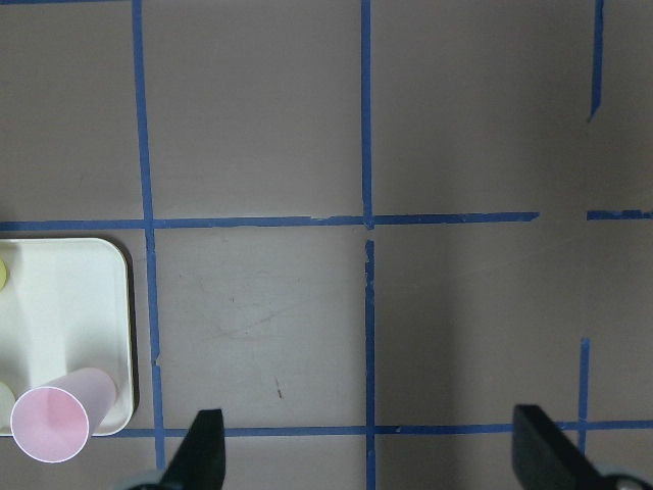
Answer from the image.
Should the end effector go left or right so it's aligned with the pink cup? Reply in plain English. To bring the tool in line with the pink cup, nudge it left.
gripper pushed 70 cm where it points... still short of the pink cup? No.
